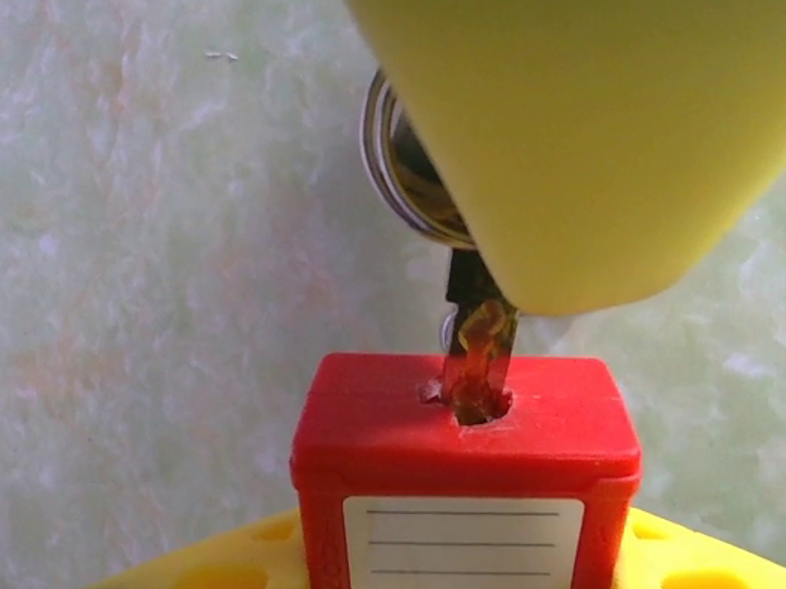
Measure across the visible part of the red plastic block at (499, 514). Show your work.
Real size ≈ 3.6 cm
Edges: (301, 514), (625, 514)
Apparent size = 625 - 301 = 324 px
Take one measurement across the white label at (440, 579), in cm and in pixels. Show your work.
Real size ≈ 2.6 cm
Edges: (351, 579), (571, 579)
Apparent size = 571 - 351 = 220 px
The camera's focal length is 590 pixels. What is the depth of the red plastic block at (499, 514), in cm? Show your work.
Distance from the camera = focal length * real size / apparent size = 590 * 3.6 / 324 = 6.6 cm
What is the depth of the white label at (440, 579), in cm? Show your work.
Distance from the camera = focal length * real size / apparent size = 590 * 2.6 / 220 = 7.0 cm
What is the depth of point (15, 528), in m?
0.48
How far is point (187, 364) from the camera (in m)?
0.40
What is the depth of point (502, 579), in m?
0.07
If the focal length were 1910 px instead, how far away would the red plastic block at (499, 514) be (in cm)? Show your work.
Distance from the camera = focal length * real size / apparent size = 1910 * 3.6 / 324 = 21.2 cm
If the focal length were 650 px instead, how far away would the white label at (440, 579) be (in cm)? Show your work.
Distance from the camera = focal length * real size / apparent size = 650 * 2.6 / 220 = 7.7 cm
